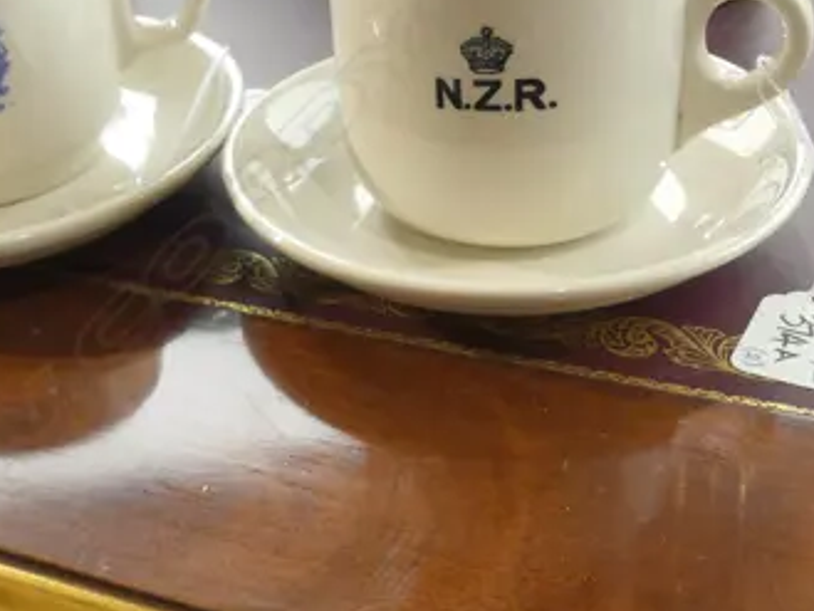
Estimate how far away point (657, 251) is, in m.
0.393
